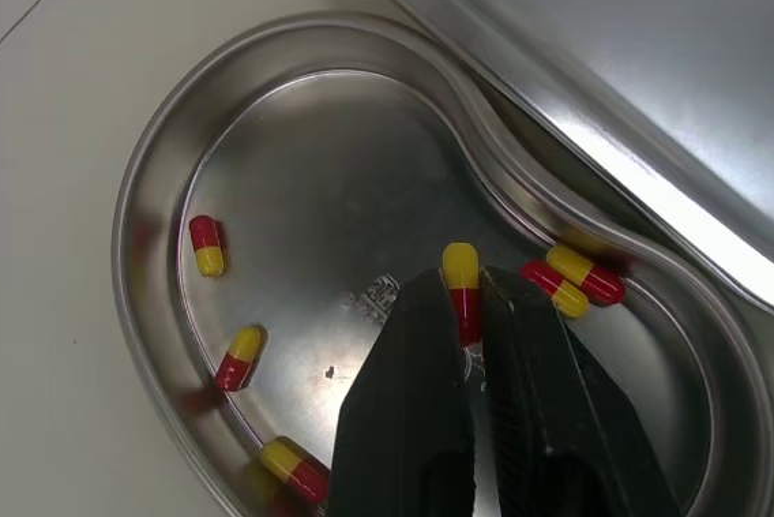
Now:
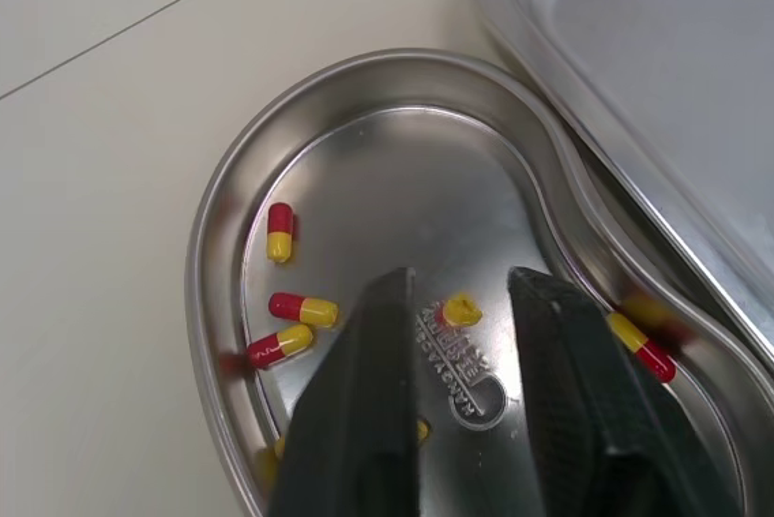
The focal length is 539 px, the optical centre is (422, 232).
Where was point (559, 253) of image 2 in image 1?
[489, 194]
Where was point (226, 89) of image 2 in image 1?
[112, 101]
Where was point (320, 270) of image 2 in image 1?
[259, 274]
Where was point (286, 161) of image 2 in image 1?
[193, 170]
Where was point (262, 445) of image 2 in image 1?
[245, 461]
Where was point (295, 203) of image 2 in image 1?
[214, 212]
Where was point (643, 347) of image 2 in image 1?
[590, 273]
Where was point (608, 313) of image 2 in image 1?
[550, 246]
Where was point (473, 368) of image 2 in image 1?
hidden
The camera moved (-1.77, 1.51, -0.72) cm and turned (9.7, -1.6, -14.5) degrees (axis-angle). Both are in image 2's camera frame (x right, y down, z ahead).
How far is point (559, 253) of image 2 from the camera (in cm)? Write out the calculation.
Match in image 1: (489, 194)
Lens distortion: small
Without the rotation = (489, 194) rotated by (-9.7, 1.6, 14.5) degrees = (500, 305)
Parallax in x = 500 - 559 = -59 px
Pixels from centre = 500 - 422 = 78 px
Depth = (focal length * move right - pixels from centre * move ahead) / parallax = (539 * (-1.77) - 78 * (-0.72)) / (-59) = (-954.03 - (-56.16)) / (-59) = -897.87 / (-59) = 15.2 cm
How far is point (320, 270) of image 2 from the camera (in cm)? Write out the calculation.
Match in image 1: (259, 274)
Lens distortion: small
Without the rotation = (259, 274) rotated by (-9.7, 1.6, 14.5) degrees = (255, 325)
Parallax in x = 255 - 320 = -65 px
Pixels from centre = 255 - 422 = -167 px
Depth = (focal length * move right - pixels from centre * move ahead) / parallax = (539 * (-1.77) - (-167) * (-0.72)) / (-65) = (-954.03 - 120.24) / (-65) = -1074.27 / (-65) = 16.5 cm
